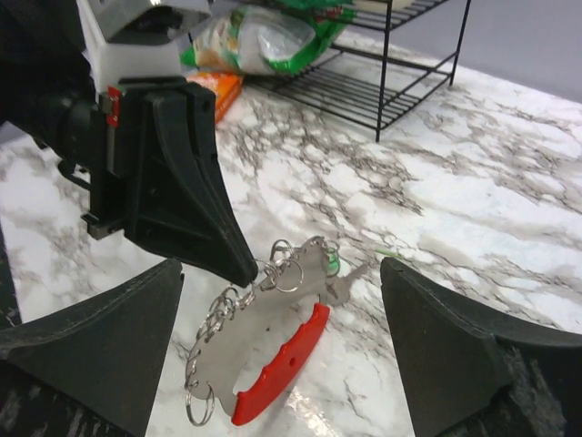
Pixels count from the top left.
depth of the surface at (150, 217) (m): 0.22
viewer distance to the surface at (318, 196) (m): 0.41
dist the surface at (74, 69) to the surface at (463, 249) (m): 0.35
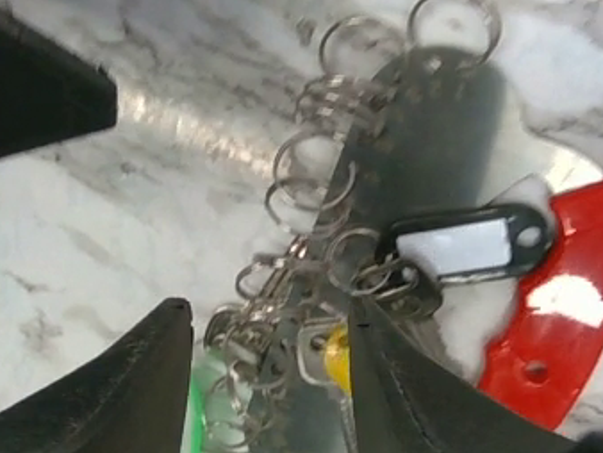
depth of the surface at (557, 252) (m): 0.19
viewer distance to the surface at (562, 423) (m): 0.21
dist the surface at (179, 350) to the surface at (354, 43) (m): 0.10
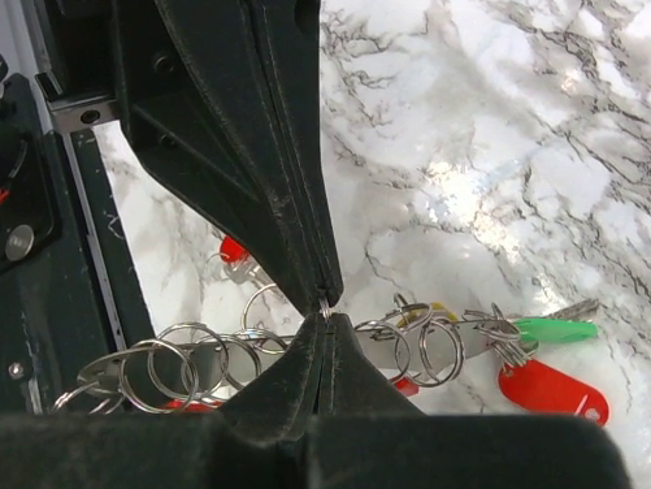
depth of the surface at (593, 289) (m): 0.23
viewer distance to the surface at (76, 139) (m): 0.44
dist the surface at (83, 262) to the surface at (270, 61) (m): 0.31
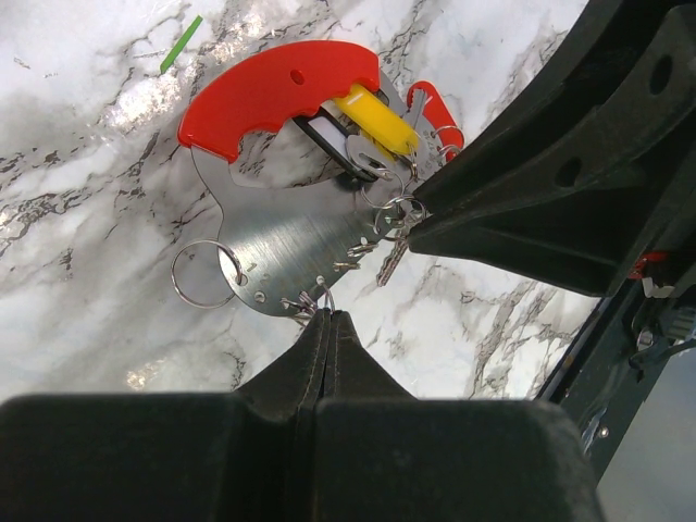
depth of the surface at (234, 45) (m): 0.18
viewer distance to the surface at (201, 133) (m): 0.14
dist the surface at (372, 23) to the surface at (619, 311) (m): 0.34
